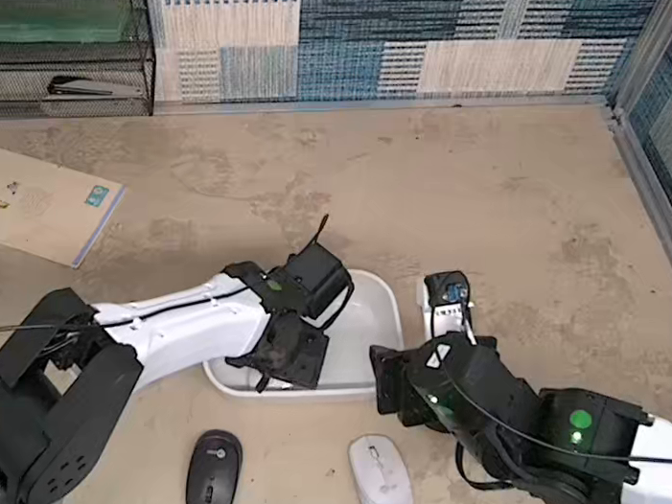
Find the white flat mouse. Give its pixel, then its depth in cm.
(381, 477), 82.2 cm
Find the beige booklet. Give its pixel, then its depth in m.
(29, 204), 1.102 m
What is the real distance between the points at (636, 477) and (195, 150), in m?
0.795
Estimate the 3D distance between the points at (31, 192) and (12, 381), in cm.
63.9
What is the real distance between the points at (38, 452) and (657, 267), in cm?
90.8
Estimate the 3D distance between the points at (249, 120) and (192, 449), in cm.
55.5
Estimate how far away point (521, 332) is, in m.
0.969
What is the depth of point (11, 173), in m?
1.144
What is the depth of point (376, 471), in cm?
82.8
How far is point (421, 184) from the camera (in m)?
1.136
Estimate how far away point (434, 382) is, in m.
0.575
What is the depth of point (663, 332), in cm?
97.1
